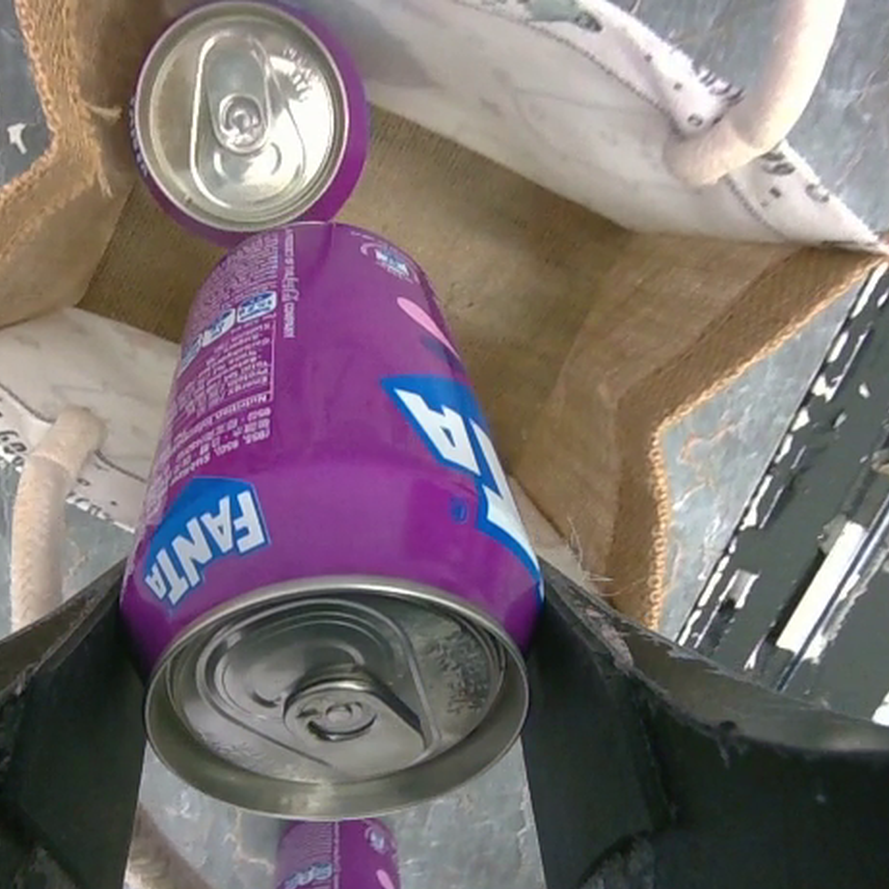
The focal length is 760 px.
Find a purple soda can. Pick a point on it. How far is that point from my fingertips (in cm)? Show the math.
Where the fingertips would meet: pixel (335, 558), depth ≈ 14.9 cm
Purple soda can: pixel (332, 589), depth ≈ 9.1 cm
Ahead = object depth − fingertip depth = 9.1 − 14.9 = -5.8 cm
Right of the fingertips ≈ 0.1 cm
Down from the fingertips ≈ -0.4 cm
Distance = √(ahead² + right² + down²) = √((-5.8)² + 0.1² + (-0.4)²) = 5.8 cm
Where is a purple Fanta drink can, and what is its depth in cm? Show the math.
Pixel: (338, 868)
Edge pixels: (276, 872), (398, 872)
Apparent size = 398 − 276 = 122 px
Actual size ≈ 6.0 cm
Depth = focal length × actual size / apparent size = 760 × 6.0 / 122 = 37.4 cm
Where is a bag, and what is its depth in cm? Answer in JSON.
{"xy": [697, 216], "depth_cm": 20.4}
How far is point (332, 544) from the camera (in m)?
0.093
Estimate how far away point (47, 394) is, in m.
0.207
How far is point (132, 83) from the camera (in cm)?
19.1
